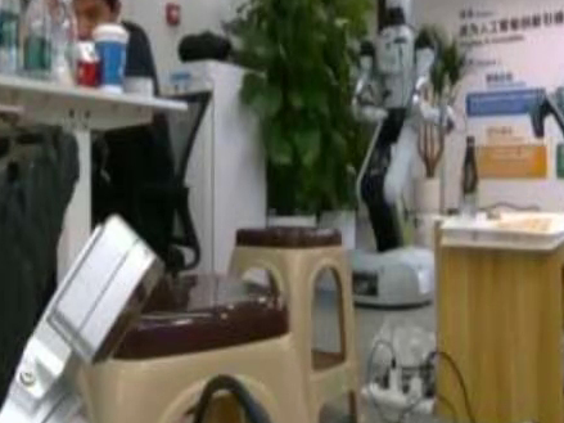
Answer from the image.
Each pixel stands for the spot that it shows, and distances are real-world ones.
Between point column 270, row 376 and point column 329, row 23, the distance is 2.63 m.
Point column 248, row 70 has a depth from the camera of 3.07 m.
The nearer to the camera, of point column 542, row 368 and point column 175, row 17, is point column 542, row 368.
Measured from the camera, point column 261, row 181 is 3.02 m away.
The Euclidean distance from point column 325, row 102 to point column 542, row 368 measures 1.70 m.
